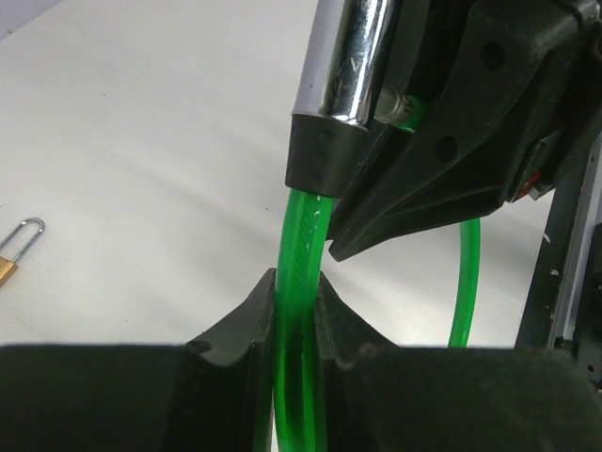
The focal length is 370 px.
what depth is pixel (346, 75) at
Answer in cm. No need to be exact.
10 cm.
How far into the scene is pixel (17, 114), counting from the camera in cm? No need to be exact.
41 cm.
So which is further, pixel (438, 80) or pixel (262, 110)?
Pixel (262, 110).
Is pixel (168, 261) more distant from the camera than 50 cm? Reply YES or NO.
NO.
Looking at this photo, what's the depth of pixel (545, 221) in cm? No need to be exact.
45 cm.
